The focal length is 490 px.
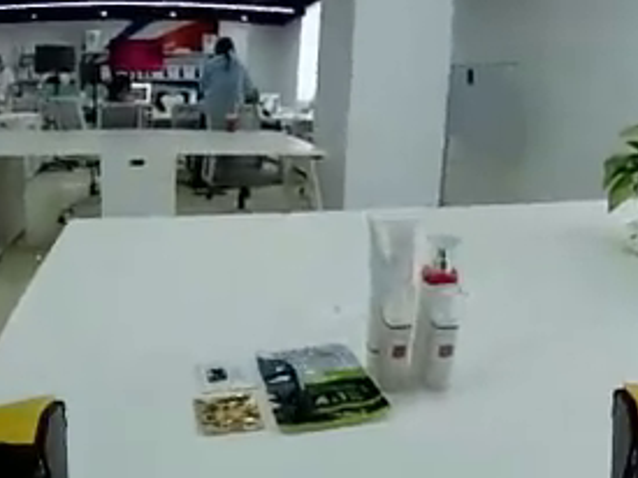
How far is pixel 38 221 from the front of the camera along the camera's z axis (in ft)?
11.212

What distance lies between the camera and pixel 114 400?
47.1cm

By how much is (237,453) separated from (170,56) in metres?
4.919

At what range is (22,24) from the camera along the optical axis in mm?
4969

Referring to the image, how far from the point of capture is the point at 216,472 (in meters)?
0.392

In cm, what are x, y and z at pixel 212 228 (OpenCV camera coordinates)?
(-24.2, -2.1, 109.8)

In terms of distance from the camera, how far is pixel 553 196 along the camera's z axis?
2.964 metres

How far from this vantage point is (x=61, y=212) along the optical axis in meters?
3.733

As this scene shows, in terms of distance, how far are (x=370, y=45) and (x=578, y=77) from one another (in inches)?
53.24

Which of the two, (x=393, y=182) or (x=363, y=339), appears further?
(x=393, y=182)

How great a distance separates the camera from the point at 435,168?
3.121m

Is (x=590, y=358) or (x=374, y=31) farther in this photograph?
(x=374, y=31)

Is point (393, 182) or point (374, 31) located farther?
point (393, 182)

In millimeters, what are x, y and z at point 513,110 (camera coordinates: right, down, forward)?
(1400, -899, 3233)

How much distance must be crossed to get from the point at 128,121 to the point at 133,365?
342.4 centimetres

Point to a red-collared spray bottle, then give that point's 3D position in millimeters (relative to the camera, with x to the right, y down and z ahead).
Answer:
[437,316], at (125, 84, 509)

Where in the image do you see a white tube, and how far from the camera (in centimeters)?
(390, 300), 51.5 centimeters

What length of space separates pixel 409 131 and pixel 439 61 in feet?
1.636

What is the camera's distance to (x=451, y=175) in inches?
155.91
